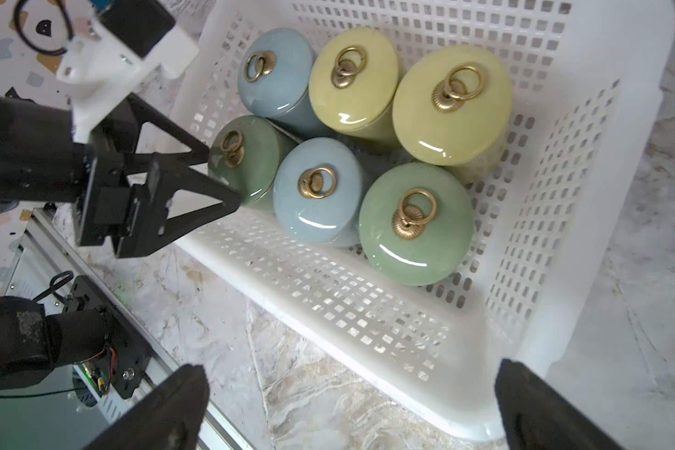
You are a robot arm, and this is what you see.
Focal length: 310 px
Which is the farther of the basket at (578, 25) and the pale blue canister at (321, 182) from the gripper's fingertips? the basket
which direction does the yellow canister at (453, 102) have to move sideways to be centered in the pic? left
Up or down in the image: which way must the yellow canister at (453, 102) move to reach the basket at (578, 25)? up
